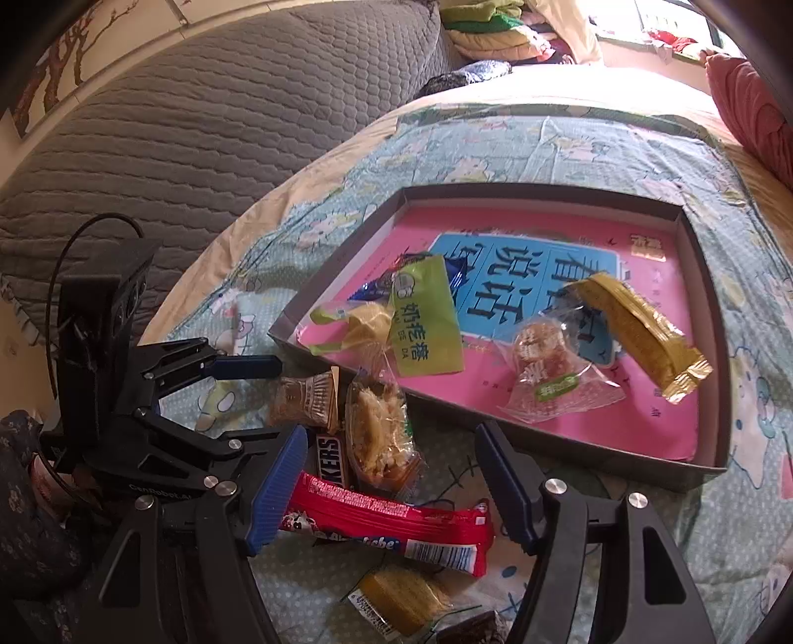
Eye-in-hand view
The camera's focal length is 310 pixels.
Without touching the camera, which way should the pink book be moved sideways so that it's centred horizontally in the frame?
left
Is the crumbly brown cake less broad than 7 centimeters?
yes
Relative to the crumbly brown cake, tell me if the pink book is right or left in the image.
right
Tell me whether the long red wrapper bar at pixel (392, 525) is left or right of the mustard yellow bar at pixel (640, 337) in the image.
left
